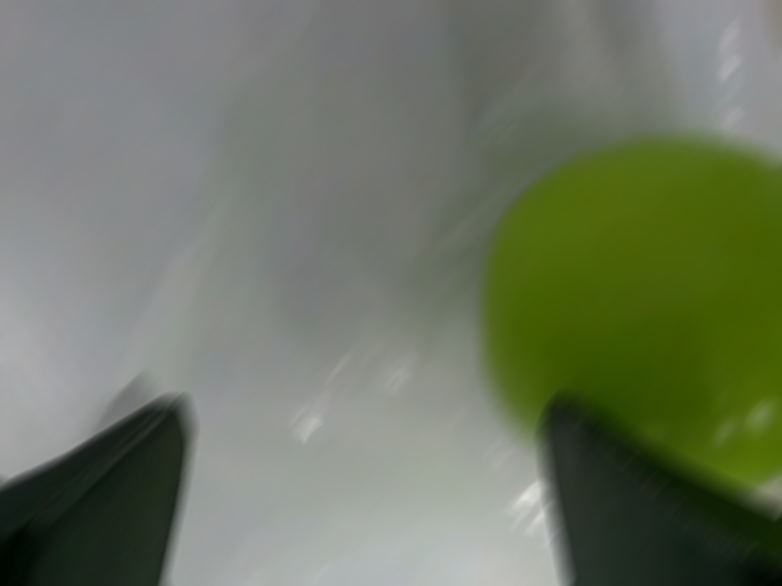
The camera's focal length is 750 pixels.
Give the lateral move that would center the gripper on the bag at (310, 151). From here, 14 mm to the left.
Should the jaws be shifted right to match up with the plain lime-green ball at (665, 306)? Yes
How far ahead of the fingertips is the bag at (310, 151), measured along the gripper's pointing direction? 74 mm.
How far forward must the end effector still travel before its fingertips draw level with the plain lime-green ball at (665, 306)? Around 13 mm to go.
